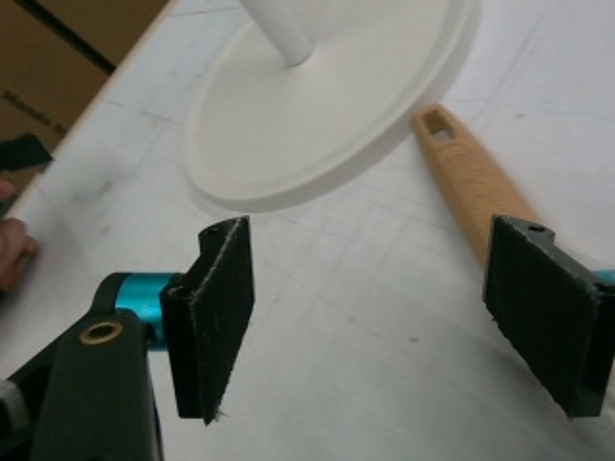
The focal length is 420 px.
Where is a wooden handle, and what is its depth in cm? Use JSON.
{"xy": [481, 194], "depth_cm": 14.0}
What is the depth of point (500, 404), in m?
0.122
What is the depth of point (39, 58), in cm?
161.7
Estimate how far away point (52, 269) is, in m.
0.344
